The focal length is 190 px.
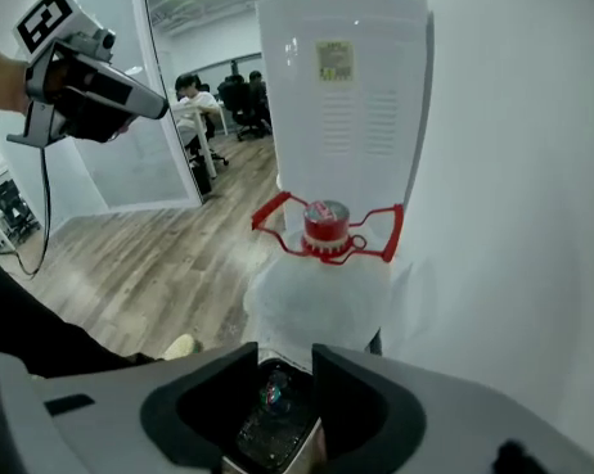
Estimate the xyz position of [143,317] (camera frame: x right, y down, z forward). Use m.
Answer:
(-0.681, 0.353, 0.671)

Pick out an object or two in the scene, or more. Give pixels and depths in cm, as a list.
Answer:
- container (325, 224): 24.7 cm
- dispenser (341, 100): 30.5 cm

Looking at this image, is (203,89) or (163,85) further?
(203,89)

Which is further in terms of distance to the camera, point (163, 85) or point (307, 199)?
point (163, 85)

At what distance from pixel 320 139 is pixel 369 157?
101mm

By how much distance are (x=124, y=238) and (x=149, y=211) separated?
0.382 metres

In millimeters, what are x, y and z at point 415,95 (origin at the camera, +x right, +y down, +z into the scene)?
(208, -247, 273)

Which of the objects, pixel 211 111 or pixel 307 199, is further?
pixel 211 111

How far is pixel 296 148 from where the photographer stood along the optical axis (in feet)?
1.229

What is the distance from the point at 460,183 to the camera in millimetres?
218

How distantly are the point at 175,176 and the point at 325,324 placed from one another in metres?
1.551

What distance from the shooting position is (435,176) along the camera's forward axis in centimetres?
28.8

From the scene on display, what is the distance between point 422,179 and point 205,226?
1.206m

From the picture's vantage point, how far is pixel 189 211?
139.4 cm

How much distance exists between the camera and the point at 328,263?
26.1 centimetres

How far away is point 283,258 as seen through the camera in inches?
11.34

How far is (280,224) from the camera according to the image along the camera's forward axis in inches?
45.82

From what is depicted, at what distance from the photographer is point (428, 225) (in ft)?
1.015
